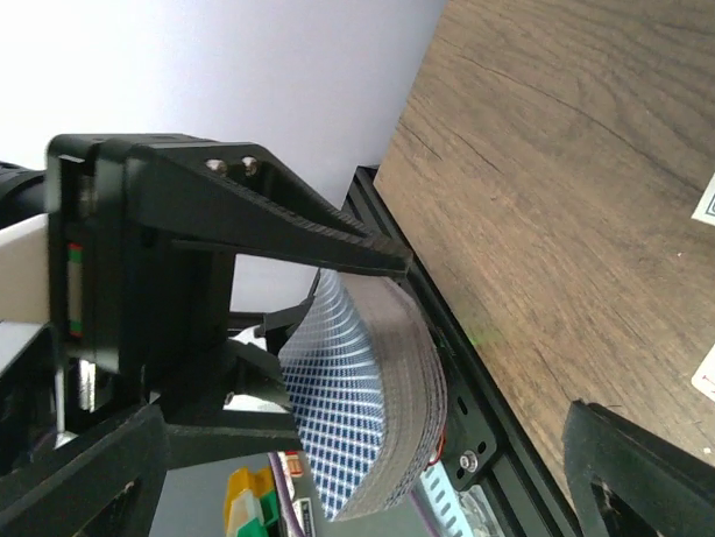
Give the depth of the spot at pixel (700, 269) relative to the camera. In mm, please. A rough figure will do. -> 220
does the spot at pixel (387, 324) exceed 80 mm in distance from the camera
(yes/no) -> Yes
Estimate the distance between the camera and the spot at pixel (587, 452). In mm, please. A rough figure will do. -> 85
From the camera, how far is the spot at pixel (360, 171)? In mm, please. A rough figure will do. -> 604
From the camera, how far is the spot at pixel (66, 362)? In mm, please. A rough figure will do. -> 142
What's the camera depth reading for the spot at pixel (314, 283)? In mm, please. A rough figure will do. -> 724
